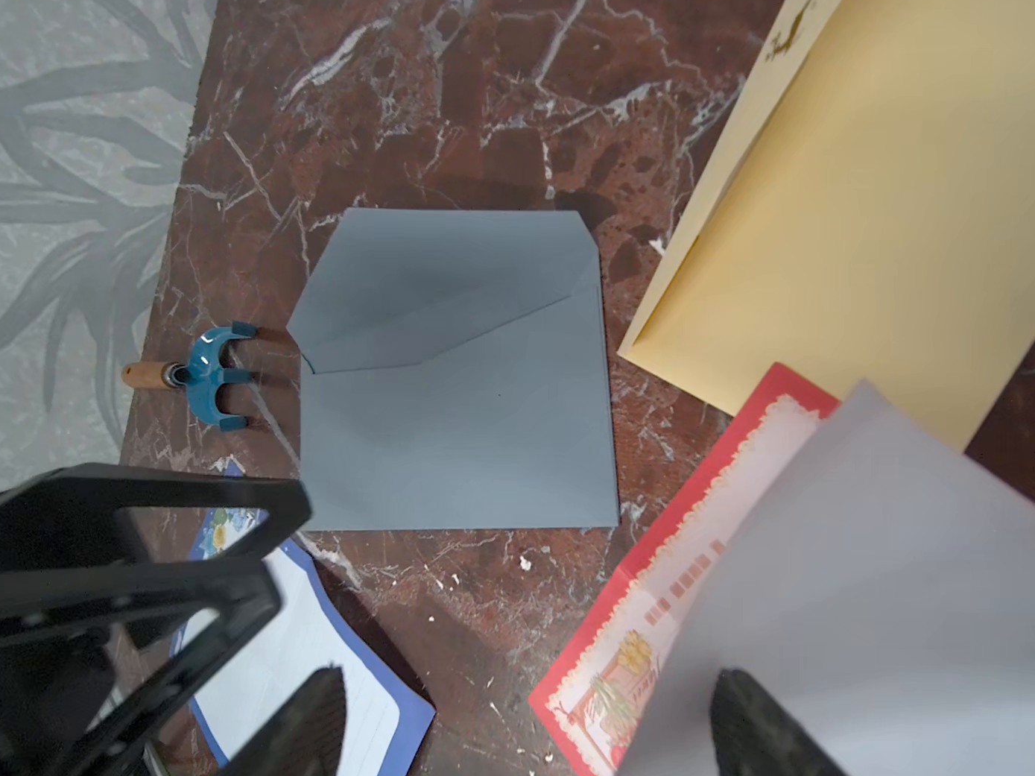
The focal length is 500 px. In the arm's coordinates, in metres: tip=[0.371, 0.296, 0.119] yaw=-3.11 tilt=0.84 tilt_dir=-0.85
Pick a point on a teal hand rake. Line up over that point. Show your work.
Teal hand rake: at (212, 376)
Going straight down, the gripper lands at: (697, 595)
Gap right in the image ≈ -0.365 m
Gap up in the image ≈ 0.112 m
Image right, in the arm's axes = (cos(yaw), sin(yaw)) = (cos(-3.11), sin(-3.11)) = (-1.000, -0.032)
Image up, in the arm's axes = (-sin(yaw), cos(yaw)) = (0.032, -1.000)
Move = gap right · image right + gap up · image up = -0.365 · (-1.000, -0.032) + 0.112 · (0.032, -1.000) = (0.369, -0.100) m
Goal = tip + move = (0.371, 0.296) + (0.369, -0.100) = (0.740, 0.196) m
Length of the move = √(0.369² + (-0.100)²) = 0.382 m
Lined up before moving (within 0.02 m)? 0.382 ≥ 0.02, so no
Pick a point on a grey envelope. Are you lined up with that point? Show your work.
Grey envelope: at (460, 418)
Going straight down, the gripper lands at: (697, 595)
Gap right in the image ≈ -0.113 m
Gap up in the image ≈ 0.067 m
Image right, in the arm's axes = (cos(yaw), sin(yaw)) = (cos(-3.11), sin(-3.11)) = (-1.000, -0.032)
Image up, in the arm's axes = (-sin(yaw), cos(yaw)) = (0.032, -1.000)
Move = gap right · image right + gap up · image up = -0.113 · (-1.000, -0.032) + 0.067 · (0.032, -1.000) = (0.115, -0.063) m
Goal = tip + move = (0.371, 0.296) + (0.115, -0.063) = (0.486, 0.233) m
Length of the move = √(0.115² + (-0.063)²) = 0.131 m
Lined up (within 0.02 m)? 0.131 ≥ 0.02, so no
